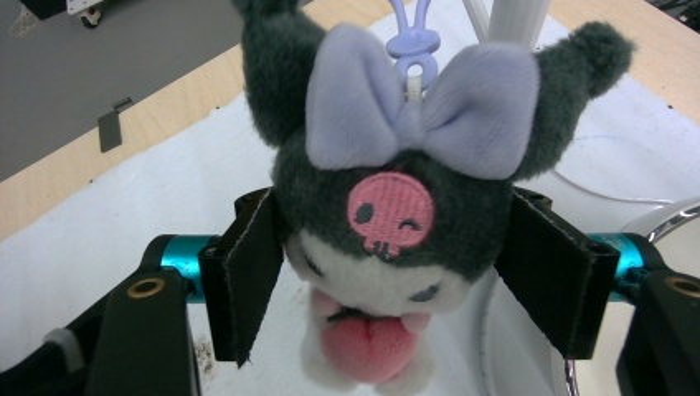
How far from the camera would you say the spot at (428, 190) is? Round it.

3in.

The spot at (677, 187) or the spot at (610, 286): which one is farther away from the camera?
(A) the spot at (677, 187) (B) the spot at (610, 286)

A

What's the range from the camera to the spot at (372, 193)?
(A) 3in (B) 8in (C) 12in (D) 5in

A

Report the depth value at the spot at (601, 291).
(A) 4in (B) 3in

B

